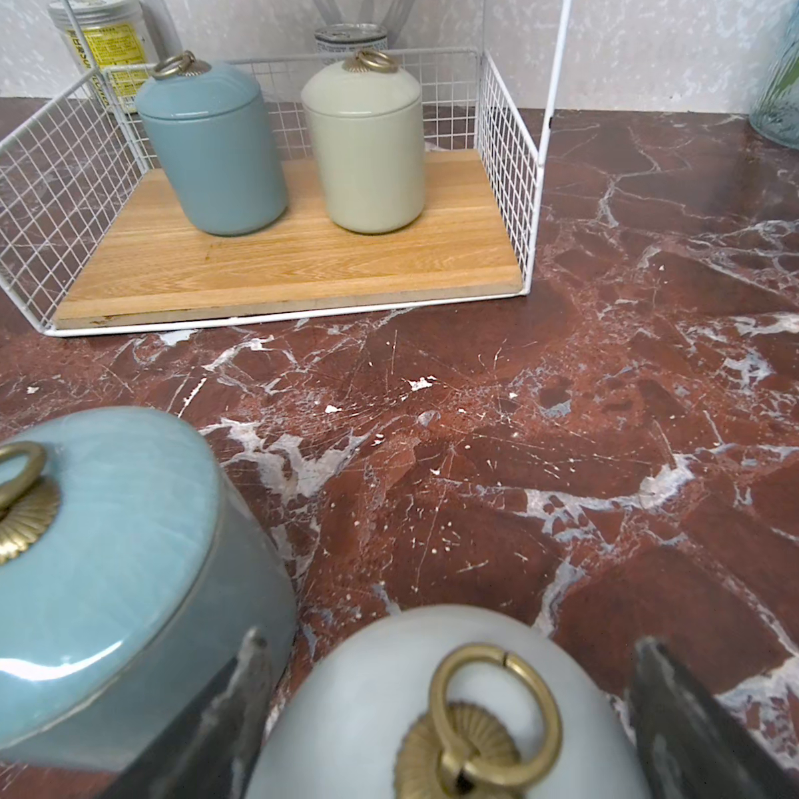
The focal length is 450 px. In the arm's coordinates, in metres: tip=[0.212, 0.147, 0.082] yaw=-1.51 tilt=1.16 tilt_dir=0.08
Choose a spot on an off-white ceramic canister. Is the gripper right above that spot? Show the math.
Off-white ceramic canister: pixel (354, 742)
Spot straight below the gripper: (463, 718)
Error right in the picture ≈ -0.015 m
Error up in the picture ≈ -0.015 m
Picture right, in the arm's axes = (cos(yaw), sin(yaw)) = (cos(-1.51), sin(-1.51)) = (0.061, -0.998)
Picture up, in the arm's axes = (-sin(yaw), cos(yaw)) = (0.998, 0.061)
Move = error right × picture right + error up × picture up = -0.015 × (0.061, -0.998) + (-0.015) × (0.998, 0.061) = (-0.016, 0.014) m
Target = tip + move = (0.212, 0.147) + (-0.016, 0.014) = (0.196, 0.161) m
Length of the move = √((-0.016)² + 0.014²) = 0.021 m
Lined up (within 0.02 m)? 0.021 ≥ 0.02, so no
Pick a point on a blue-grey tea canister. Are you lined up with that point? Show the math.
Blue-grey tea canister: pixel (199, 104)
Spot straight below the gripper: (463, 718)
Error right in the picture ≈ -0.149 m
Error up in the picture ≈ 0.272 m
Picture right, in the arm's axes = (cos(yaw), sin(yaw)) = (cos(-1.51), sin(-1.51)) = (0.061, -0.998)
Picture up, in the arm's axes = (-sin(yaw), cos(yaw)) = (0.998, 0.061)
Move = error right × picture right + error up × picture up = -0.149 × (0.061, -0.998) + 0.272 × (0.998, 0.061) = (0.262, 0.165) m
Target = tip + move = (0.212, 0.147) + (0.262, 0.165) = (0.474, 0.312) m
Length of the move = √(0.262² + 0.165²) = 0.310 m
Lined up (within 0.02 m)? 0.310 ≥ 0.02, so no
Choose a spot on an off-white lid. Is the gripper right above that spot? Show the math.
Off-white lid: pixel (341, 92)
Spot straight below the gripper: (463, 718)
Error right in the picture ≈ -0.064 m
Error up in the picture ≈ 0.273 m
Picture right, in the arm's axes = (cos(yaw), sin(yaw)) = (cos(-1.51), sin(-1.51)) = (0.061, -0.998)
Picture up, in the arm's axes = (-sin(yaw), cos(yaw)) = (0.998, 0.061)
Move = error right × picture right + error up × picture up = -0.064 × (0.061, -0.998) + 0.273 × (0.998, 0.061) = (0.269, 0.081) m
Target = tip + move = (0.212, 0.147) + (0.269, 0.081) = (0.481, 0.228) m
Length of the move = √(0.269² + 0.081²) = 0.281 m
Lined up (within 0.02 m)? 0.281 ≥ 0.02, so no
